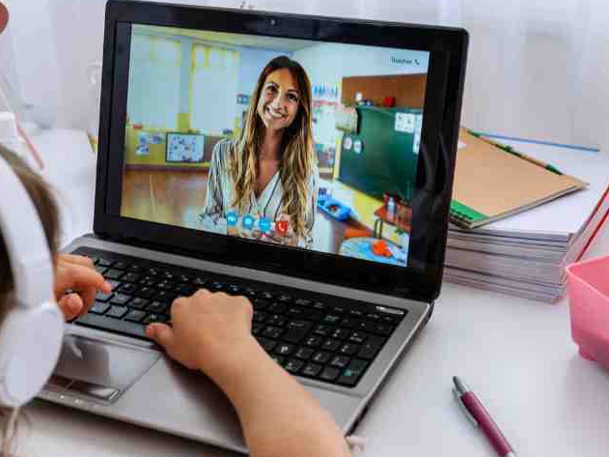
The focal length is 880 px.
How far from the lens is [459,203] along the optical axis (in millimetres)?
925

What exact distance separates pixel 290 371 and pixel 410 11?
0.61m

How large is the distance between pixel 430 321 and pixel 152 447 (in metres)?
0.32

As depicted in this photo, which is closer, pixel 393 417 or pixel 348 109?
pixel 393 417

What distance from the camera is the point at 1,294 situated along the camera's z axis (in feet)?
1.58

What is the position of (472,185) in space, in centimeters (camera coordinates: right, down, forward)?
(18, -5, 97)

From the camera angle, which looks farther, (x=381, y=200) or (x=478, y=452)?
(x=381, y=200)

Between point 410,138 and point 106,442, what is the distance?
379 mm

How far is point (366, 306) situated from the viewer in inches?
32.4

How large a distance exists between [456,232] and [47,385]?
43 centimetres

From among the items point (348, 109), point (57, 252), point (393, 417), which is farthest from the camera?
point (348, 109)

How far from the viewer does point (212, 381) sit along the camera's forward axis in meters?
0.72

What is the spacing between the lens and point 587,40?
1.10m

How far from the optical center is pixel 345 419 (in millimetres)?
671

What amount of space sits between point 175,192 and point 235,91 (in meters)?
0.13

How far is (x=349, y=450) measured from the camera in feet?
2.11

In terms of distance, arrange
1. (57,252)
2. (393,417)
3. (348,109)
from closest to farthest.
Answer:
(57,252), (393,417), (348,109)

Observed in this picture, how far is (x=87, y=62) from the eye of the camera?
1.37 meters

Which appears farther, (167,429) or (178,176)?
(178,176)

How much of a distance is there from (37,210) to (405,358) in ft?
1.32

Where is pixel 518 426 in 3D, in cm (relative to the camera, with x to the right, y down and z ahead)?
(17, 16, 70)

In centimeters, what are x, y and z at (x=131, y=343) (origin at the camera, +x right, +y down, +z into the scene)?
(-15, 10, 78)

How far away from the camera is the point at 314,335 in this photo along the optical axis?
0.78 meters
